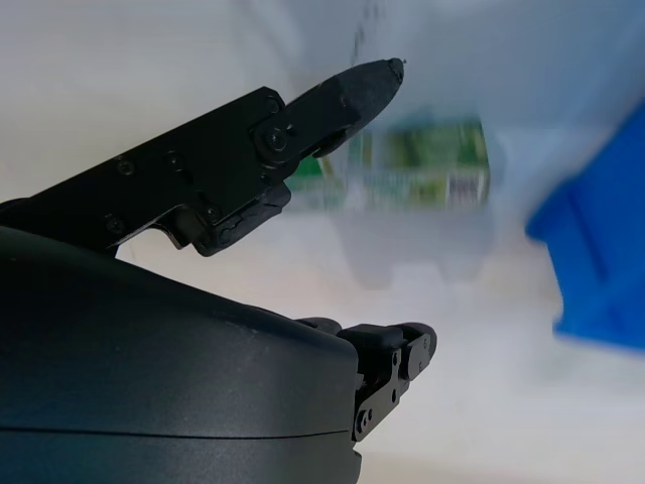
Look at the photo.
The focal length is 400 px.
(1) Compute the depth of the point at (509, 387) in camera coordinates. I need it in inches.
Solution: 14.6in from the camera.
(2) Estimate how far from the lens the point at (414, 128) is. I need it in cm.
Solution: It's about 22.4cm away.
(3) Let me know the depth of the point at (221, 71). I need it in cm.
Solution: The depth is 22.0cm.
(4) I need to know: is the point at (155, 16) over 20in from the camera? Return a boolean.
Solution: false
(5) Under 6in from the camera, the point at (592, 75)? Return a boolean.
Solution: false
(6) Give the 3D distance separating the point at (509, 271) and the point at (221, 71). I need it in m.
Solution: Roughly 0.229m.
